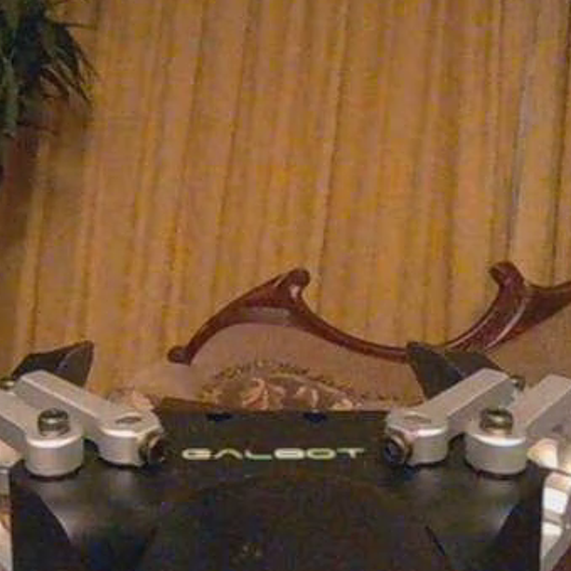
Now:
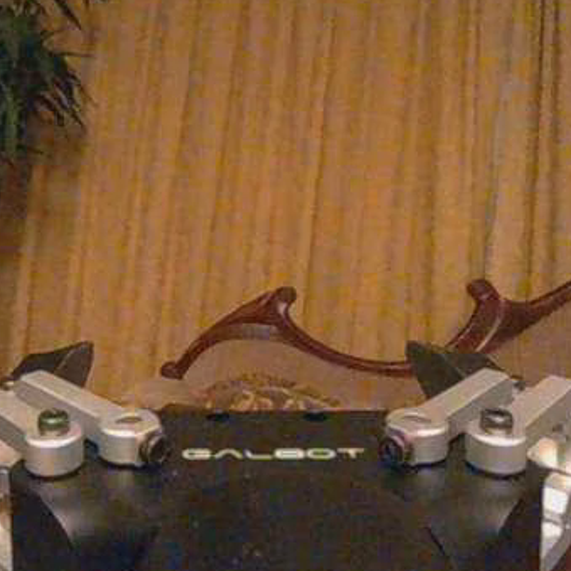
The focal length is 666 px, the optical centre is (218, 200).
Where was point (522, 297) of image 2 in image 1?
[548, 281]
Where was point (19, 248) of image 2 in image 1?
[24, 228]
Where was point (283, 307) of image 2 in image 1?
[296, 290]
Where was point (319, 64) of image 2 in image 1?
[335, 37]
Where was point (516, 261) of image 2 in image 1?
[541, 244]
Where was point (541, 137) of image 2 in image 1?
[569, 113]
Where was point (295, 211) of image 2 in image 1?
[309, 190]
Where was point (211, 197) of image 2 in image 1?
[222, 176]
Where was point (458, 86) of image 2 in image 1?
[482, 60]
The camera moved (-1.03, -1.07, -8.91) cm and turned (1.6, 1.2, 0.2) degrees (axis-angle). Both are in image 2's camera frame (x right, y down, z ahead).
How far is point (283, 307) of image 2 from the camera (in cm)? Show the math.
Same point in image 1: (296, 290)
Lens distortion: small
With the camera's turn undone = (296, 290) rotated by (-1.6, -1.2, -0.2) degrees = (283, 309)
Parallax in y = 309 - 307 = 2 px, too small to triangulate
Estimated depth ≈ 196.1 cm
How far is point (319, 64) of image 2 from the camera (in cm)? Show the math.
Same point in image 1: (335, 37)
Lens distortion: small
With the camera's turn undone = (335, 37) rotated by (-1.6, -1.2, -0.2) degrees = (319, 57)
Parallax in y = 57 - 64 = -7 px, too small to triangulate
Estimated depth ≈ 253.8 cm
